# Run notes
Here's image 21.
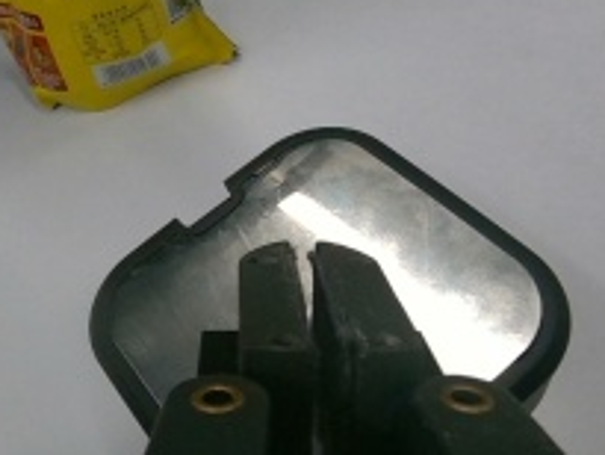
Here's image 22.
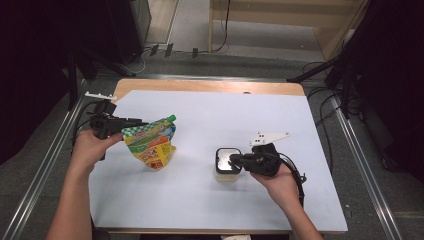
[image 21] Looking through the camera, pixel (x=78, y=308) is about 235 millimetres away.
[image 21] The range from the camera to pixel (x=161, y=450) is 60 millimetres.
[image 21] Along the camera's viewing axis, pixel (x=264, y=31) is 309 millimetres out.
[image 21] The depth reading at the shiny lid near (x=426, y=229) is 116 millimetres.
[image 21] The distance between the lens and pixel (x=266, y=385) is 77 millimetres.
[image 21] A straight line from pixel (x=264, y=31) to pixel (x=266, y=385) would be 258 millimetres long.
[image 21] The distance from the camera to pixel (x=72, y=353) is 224 millimetres.
